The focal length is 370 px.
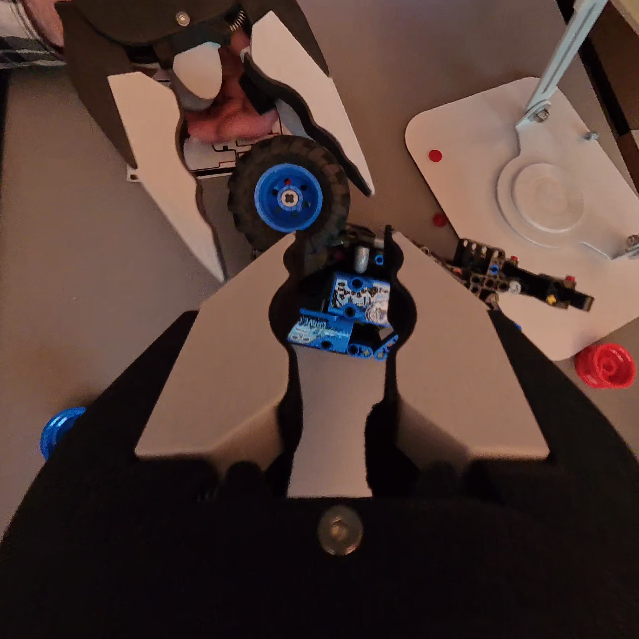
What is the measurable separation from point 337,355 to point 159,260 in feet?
0.46

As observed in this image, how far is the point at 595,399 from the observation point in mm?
268

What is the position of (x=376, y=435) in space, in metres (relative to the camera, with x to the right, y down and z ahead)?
(0.039, 0.073, 0.256)

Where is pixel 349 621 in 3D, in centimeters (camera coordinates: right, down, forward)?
(0.4, 3.3, 4.7)

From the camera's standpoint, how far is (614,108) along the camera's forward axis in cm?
31.4

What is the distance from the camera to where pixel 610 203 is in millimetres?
288

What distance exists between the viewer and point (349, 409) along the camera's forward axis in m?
0.26

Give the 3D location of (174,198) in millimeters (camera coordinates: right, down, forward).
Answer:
(-66, -58, 172)

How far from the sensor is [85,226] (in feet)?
0.87

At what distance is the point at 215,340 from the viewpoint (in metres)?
0.09

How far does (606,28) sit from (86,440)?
0.53 meters

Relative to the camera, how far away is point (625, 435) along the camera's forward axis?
0.27 metres

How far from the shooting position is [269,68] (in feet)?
0.56

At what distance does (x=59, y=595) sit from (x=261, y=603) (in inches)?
0.95

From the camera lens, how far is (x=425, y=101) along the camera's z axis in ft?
0.98

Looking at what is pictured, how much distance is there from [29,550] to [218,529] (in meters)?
0.03

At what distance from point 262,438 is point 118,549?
0.082 feet
